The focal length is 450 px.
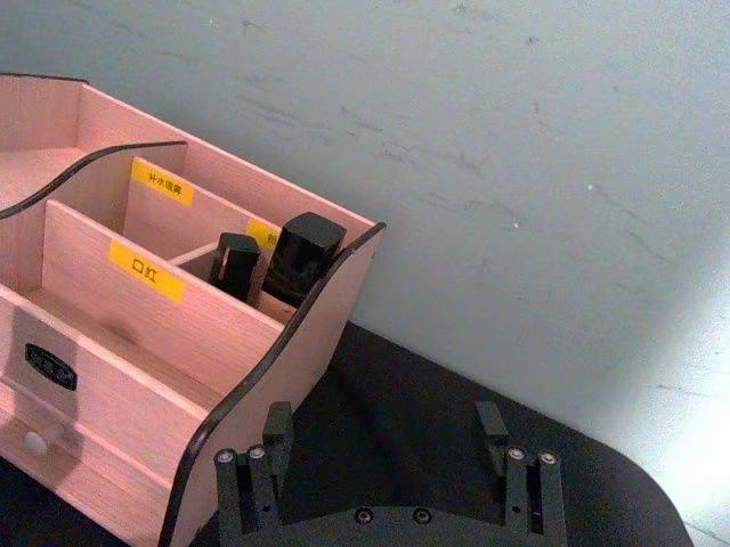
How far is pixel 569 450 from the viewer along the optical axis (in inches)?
15.69

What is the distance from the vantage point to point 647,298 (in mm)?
373

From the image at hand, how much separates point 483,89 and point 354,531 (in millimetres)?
337

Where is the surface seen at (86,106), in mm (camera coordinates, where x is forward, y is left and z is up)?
(359, 223, 135)

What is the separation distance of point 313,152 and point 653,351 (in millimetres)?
348

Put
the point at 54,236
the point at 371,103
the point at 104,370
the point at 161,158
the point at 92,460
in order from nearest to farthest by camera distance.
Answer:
1. the point at 104,370
2. the point at 92,460
3. the point at 54,236
4. the point at 161,158
5. the point at 371,103

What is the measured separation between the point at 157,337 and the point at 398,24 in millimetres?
290

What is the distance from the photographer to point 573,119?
1.118 ft

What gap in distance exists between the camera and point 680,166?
333mm

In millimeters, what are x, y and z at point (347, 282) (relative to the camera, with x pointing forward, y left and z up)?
(277, 9, -5)

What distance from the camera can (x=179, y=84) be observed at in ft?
1.38

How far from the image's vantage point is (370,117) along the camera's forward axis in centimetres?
38.2

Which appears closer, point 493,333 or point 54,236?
point 54,236

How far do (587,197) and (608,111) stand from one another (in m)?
0.07

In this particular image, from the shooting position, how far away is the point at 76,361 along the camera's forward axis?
0.639 ft

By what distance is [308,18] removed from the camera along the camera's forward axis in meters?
0.37

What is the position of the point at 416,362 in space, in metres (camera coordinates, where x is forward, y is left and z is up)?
(0.427, -0.052, -0.085)

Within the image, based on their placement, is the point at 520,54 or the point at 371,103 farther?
the point at 371,103

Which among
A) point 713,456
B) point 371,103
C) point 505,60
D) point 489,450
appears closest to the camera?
point 489,450

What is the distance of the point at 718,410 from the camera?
39.1 centimetres

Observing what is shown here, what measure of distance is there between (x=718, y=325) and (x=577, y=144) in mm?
192

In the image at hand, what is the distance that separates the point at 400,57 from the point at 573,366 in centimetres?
31.1

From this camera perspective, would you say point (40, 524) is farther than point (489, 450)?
Yes
